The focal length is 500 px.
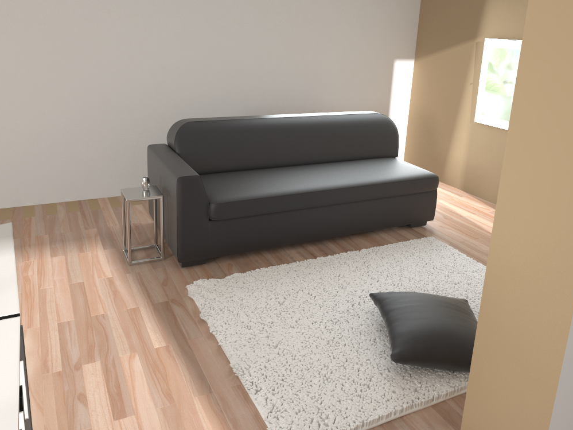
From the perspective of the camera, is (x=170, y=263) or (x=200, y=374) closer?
(x=200, y=374)

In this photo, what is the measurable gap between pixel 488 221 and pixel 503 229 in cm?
340

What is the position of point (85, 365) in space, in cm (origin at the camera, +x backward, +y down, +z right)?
(-250, 71, -96)

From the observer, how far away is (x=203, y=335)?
109 inches

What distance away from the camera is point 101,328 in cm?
278

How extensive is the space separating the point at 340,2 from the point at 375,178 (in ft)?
7.12

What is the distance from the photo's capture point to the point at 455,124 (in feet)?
17.2

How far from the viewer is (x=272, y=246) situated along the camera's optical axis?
367 cm

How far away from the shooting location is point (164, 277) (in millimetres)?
3324

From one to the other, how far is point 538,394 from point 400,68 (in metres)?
4.81

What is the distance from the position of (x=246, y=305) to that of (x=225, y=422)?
841mm

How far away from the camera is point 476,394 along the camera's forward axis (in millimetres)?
1515

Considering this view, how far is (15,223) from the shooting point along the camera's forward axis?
399 cm

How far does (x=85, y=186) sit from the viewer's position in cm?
451

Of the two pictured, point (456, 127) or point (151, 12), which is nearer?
point (151, 12)

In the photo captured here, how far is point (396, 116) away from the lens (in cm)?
580

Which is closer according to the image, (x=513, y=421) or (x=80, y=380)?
(x=513, y=421)

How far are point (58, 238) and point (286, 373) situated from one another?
221cm

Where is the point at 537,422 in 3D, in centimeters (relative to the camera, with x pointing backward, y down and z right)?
(-134, 51, 63)

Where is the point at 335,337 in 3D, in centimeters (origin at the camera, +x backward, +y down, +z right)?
(-274, 64, 26)

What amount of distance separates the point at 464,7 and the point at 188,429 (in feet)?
14.9

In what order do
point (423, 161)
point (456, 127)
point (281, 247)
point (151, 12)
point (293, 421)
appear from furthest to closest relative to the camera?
1. point (423, 161)
2. point (456, 127)
3. point (151, 12)
4. point (281, 247)
5. point (293, 421)

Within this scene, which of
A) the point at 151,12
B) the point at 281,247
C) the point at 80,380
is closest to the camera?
the point at 80,380
